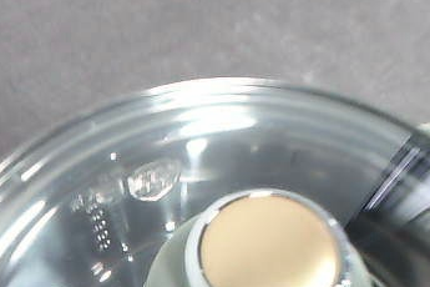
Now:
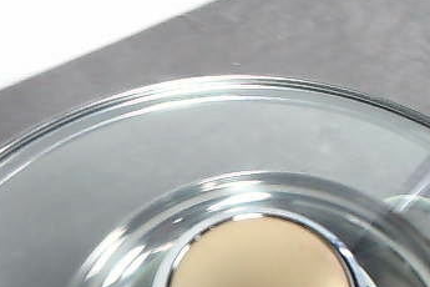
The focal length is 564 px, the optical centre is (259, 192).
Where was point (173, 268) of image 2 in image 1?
moved
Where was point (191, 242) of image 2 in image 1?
moved
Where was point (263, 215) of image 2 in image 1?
moved
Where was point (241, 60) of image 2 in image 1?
out of view
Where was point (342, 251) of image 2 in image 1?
moved
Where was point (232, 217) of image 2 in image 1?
moved
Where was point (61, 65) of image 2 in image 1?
out of view
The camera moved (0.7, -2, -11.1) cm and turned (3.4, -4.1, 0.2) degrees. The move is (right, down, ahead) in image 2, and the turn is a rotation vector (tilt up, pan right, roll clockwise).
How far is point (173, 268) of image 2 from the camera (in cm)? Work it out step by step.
Same point in image 1: it moved, so can't triangulate
Depth by eye ≈ 10.9 cm
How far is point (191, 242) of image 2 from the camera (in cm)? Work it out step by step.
Same point in image 1: it moved, so can't triangulate
Depth by eye ≈ 11.3 cm
